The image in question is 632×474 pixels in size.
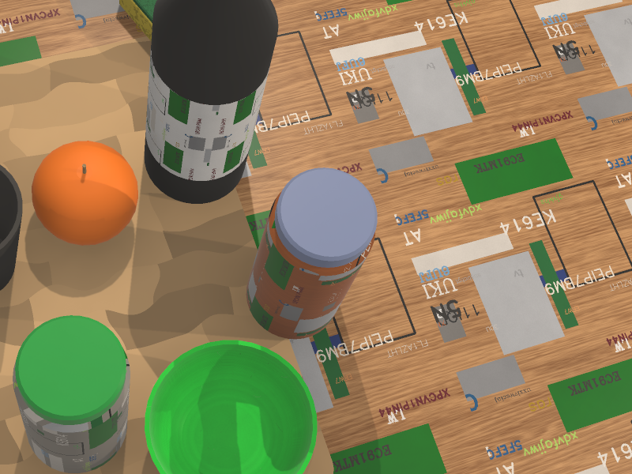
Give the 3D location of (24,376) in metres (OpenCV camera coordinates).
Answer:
(-0.162, 0.077, 0.636)

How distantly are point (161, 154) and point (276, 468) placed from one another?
22.9cm

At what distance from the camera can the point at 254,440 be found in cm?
78.5

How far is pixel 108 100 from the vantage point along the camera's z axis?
2.857ft

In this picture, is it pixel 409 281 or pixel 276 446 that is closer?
pixel 276 446

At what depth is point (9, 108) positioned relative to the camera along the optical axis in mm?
855

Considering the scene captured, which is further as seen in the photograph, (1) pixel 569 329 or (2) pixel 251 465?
(1) pixel 569 329

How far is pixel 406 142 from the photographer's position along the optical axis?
0.901m

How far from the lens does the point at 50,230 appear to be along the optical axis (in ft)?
2.586

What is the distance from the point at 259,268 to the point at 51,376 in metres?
0.170

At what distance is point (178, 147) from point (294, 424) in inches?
8.00

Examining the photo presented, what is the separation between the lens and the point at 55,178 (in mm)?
771

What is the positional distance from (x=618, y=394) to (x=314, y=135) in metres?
0.300

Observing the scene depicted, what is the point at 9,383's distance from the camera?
77.6 centimetres

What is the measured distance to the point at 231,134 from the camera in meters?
0.759

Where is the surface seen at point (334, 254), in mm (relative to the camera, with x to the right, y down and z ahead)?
(11, 11, 684)

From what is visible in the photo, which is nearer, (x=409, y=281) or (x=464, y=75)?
(x=409, y=281)

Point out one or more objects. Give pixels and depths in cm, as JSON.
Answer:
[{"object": "bowl", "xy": [231, 413], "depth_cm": 78.9}]
